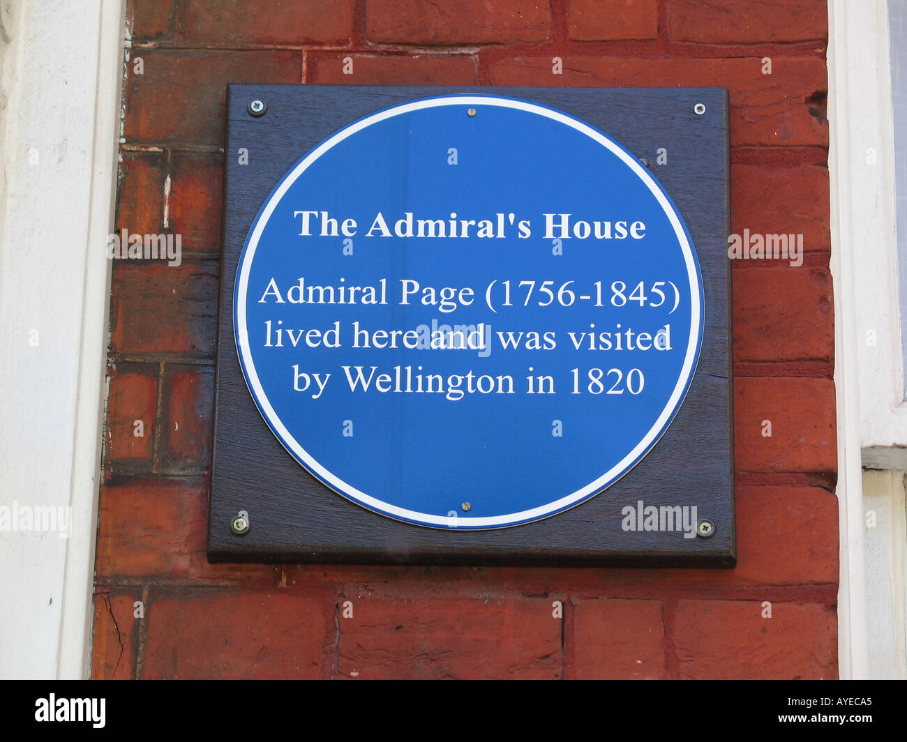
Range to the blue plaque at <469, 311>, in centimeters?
106.4

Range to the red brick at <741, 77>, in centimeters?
112.8

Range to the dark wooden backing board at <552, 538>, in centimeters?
103.9

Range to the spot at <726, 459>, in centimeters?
105.2

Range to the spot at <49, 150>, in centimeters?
110.2

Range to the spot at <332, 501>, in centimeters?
104.5

